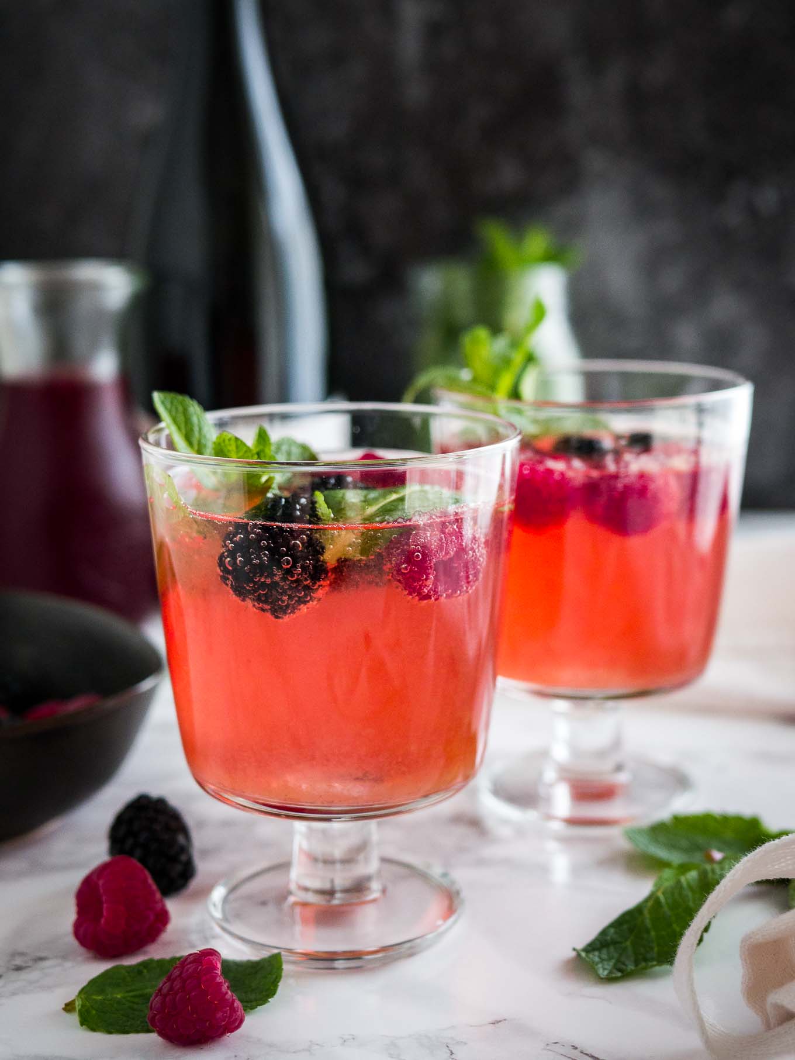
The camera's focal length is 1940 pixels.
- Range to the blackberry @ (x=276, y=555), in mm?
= 430
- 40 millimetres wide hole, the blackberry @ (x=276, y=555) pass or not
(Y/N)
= Y.
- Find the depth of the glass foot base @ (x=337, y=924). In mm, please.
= 472
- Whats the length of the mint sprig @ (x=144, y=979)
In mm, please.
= 49
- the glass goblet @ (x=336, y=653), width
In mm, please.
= 75
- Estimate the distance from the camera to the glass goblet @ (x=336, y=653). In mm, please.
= 438
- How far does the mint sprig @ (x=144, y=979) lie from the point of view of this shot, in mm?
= 438
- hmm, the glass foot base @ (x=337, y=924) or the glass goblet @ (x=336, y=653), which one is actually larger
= glass goblet
